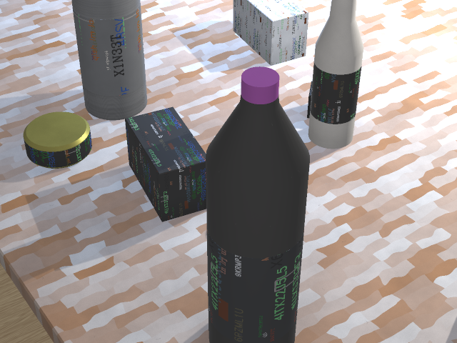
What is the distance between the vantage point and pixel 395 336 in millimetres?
838

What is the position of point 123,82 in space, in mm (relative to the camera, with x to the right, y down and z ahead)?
(-141, -119, 1097)

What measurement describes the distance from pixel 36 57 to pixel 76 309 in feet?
1.726

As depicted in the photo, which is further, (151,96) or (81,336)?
(151,96)

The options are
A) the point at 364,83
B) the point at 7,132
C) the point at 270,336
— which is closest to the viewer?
the point at 270,336

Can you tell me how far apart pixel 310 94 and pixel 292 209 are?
1.491 feet

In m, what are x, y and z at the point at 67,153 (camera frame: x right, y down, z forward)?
(-0.203, -0.022, 1.033)

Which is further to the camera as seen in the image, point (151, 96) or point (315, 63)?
point (151, 96)

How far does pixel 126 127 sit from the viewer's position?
1011 mm

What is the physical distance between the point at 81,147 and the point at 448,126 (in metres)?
0.495

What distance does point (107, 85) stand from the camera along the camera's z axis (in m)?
1.095

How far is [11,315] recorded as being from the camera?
203.8 centimetres

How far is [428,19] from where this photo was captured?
4.454 ft

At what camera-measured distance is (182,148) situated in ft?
3.152

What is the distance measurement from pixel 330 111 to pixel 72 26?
508 mm

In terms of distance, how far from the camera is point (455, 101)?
1171 mm

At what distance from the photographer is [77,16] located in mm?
1049
